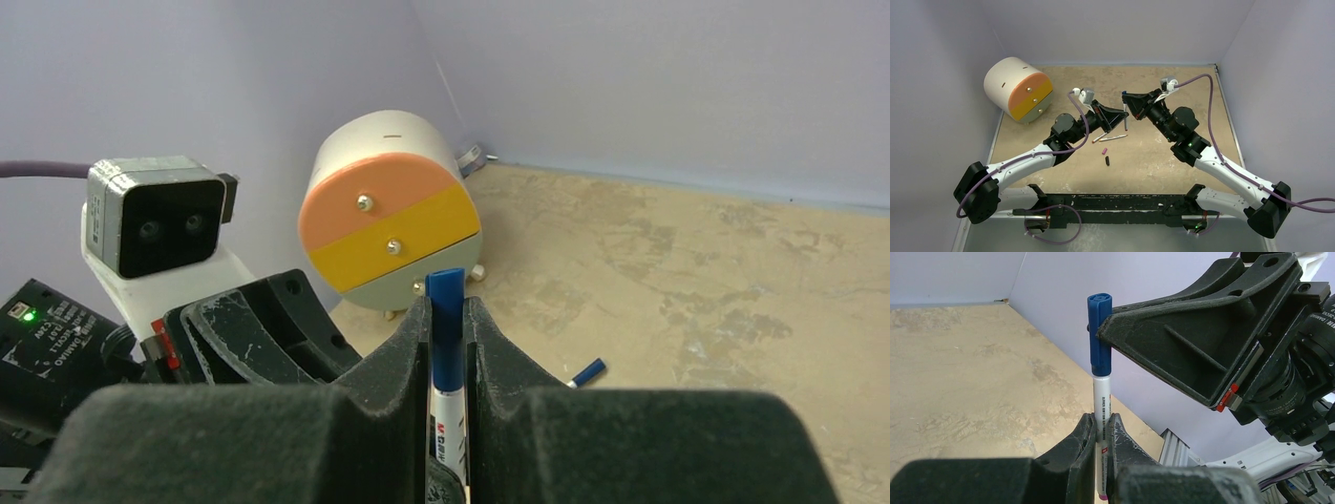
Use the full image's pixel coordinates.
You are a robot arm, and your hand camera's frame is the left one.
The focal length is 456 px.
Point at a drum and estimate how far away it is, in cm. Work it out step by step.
Location: (394, 210)
Edge pixels: (304, 251), (461, 174)
Size in pixels = √((461 − 304)² + (251 − 174)²) = 175 px
Actual size ≈ 22.6 cm
Depth = focal length × actual size / size in pixels = 456 × 22.6 / 175 = 58.9 cm
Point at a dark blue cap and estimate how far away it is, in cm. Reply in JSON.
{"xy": [447, 327], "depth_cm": 13.6}
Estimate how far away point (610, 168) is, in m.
0.741
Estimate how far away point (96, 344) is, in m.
0.211
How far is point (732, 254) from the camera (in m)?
0.537
